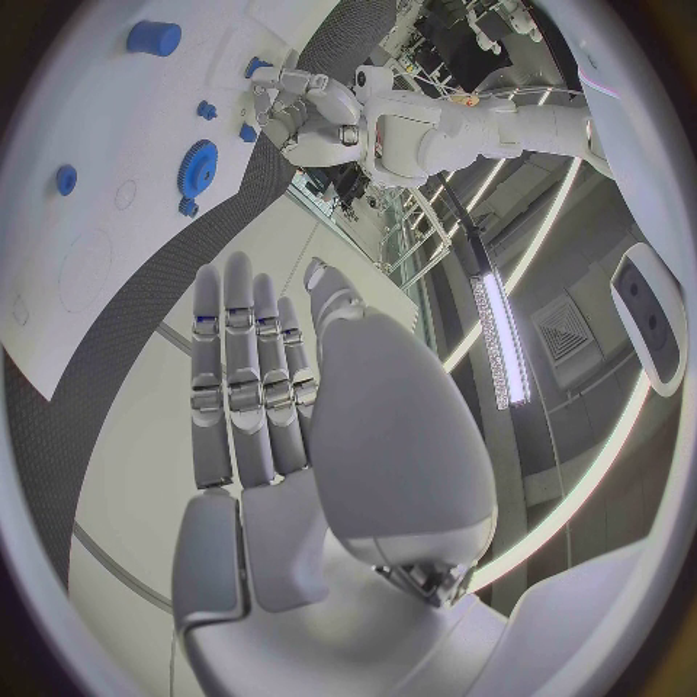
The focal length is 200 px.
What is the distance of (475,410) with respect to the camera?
2.00 meters

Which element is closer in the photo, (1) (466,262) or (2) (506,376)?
(2) (506,376)

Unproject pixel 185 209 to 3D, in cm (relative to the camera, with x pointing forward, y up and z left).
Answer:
(18.0, 14.2, 20.0)

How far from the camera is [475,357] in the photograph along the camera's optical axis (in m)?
2.20

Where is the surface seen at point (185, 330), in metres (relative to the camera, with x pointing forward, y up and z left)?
(0.678, 0.060, 0.666)

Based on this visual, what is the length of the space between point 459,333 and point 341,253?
79.17 inches

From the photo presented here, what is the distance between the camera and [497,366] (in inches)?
19.86

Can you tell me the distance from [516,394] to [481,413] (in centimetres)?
197.9

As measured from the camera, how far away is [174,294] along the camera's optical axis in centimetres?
29.3

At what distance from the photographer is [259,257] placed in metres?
1.16

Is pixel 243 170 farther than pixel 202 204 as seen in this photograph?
Yes

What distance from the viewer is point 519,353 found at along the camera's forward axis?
455mm

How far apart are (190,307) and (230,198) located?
23.99 inches

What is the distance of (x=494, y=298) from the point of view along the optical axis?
1.753ft

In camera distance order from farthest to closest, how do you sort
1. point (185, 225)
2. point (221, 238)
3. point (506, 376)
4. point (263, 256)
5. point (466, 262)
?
1. point (466, 262)
2. point (263, 256)
3. point (506, 376)
4. point (221, 238)
5. point (185, 225)

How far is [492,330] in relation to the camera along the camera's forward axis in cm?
53.1

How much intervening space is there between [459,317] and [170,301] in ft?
9.85

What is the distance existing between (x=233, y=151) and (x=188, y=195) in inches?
4.14

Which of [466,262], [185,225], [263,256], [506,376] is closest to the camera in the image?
[185,225]

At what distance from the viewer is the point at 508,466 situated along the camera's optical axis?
59.07 inches

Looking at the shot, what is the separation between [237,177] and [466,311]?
287.3cm

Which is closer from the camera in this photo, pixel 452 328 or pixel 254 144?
pixel 254 144

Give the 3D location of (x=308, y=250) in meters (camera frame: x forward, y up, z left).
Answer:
(1.298, 0.546, 0.233)
